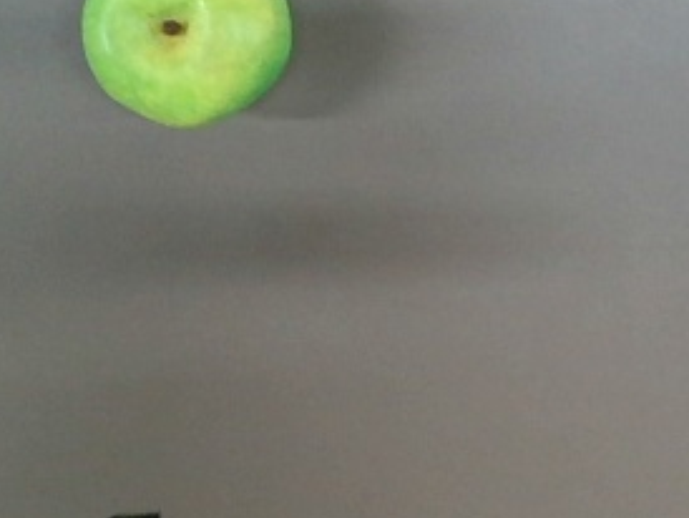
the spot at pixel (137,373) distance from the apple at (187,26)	7.6 inches
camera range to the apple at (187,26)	15.2 inches
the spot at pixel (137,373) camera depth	20.0 inches
